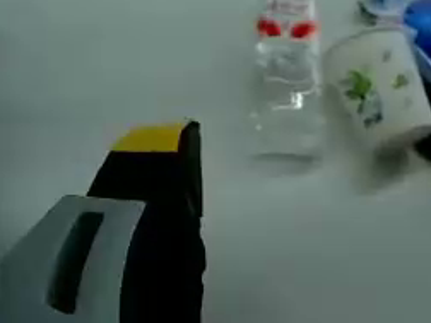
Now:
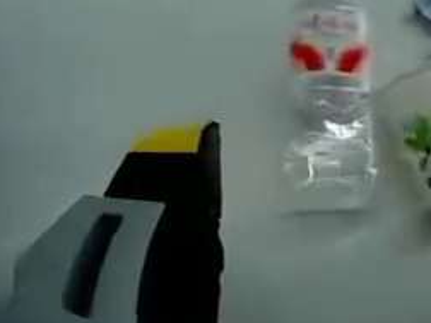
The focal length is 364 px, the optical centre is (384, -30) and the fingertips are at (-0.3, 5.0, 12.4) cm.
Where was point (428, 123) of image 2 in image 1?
[362, 77]
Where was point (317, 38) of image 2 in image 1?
[275, 15]
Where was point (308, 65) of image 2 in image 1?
[268, 34]
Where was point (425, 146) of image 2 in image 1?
[360, 94]
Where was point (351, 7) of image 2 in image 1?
out of view
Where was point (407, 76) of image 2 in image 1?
[345, 41]
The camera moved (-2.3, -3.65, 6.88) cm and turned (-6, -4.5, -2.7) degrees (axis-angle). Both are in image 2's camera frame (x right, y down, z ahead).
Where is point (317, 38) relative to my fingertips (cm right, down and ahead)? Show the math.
Match in image 1: (275, 15)
Lens distortion: small
With the camera's turn undone = (275, 15) rotated by (6, 4.5, 2.7) degrees = (305, -28)
Disparity in y = -28 − 38 = -66 px
Pixels from centre = -28 − (-30) = 2 px
Depth = (focal length × move down − pixels from centre × move ahead) / disparity = (364 × (-3.65) − 2 × 6.88) / (-66) = (-1328.6 − 13.76) / (-66) = -1342.36 / (-66) = 20.3 cm
Right of the camera = (x − centre x) × depth / focal length = (317 − 384) × 20.3 / 364 = -3.7 cm
Down from the camera = (y − centre y) × depth / focal length = (38 − (-30)) × 20.3 / 364 = 3.8 cm
Offset = (right, down, depth) − fingertips = (-3.7, 3.8, 20.3) − (-0.3, 5.0, 12.4) = (-3.4, -1.2, 7.9) cm
If I closed now, would that point be between the fingertips? no
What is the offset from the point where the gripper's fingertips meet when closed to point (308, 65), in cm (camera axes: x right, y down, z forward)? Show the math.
Match in image 1: (268, 34)
Lens distortion: small
With the camera's turn undone = (268, 34) rotated by (6, 4.5, 2.7) degrees = (298, -10)
Disparity in y = -10 − 65 = -75 px
Pixels from centre = -10 − (-30) = 20 px
Depth = (focal length × move down − pixels from centre × move ahead) / disparity = (364 × (-3.65) − 20 × 6.88) / (-75) = (-1328.6 − 137.6) / (-75) = -1466.2 / (-75) = 19.5 cm
Right of the camera ≈ -4.2 cm
Down from the camera ≈ 5.4 cm
Offset = (right, down, depth) − fingertips = (-4.2, 5.4, 19.5) − (-0.3, 5.0, 12.4) = (-3.9, 0.4, 7.1) cm
If I closed now, would that point be between the fingertips? no
